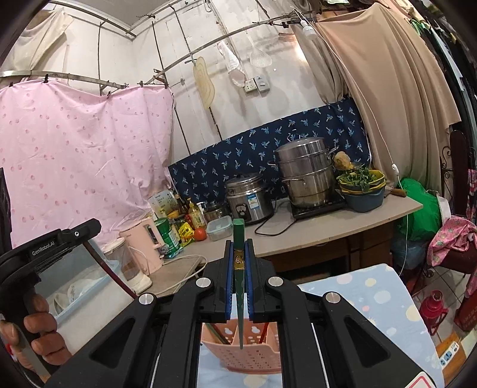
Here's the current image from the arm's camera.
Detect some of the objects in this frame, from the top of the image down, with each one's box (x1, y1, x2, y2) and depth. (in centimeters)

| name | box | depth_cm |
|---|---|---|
| silver rice cooker | [226, 173, 274, 224] | 99.1 |
| blue plastic basin | [343, 187, 385, 213] | 67.6 |
| clear plastic container | [206, 215, 233, 241] | 97.4 |
| green can | [155, 218, 182, 259] | 94.1 |
| red tomato | [194, 227, 207, 241] | 105.4 |

